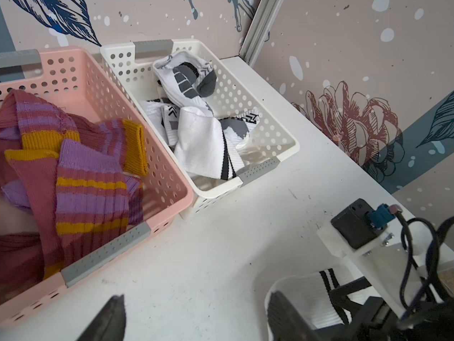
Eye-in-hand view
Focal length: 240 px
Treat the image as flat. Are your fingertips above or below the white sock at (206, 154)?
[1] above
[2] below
[2]
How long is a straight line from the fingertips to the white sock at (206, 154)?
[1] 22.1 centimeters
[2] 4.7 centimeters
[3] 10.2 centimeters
[1]
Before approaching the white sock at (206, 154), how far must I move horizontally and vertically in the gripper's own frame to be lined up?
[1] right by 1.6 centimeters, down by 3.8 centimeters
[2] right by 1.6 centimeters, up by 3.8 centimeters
[1]
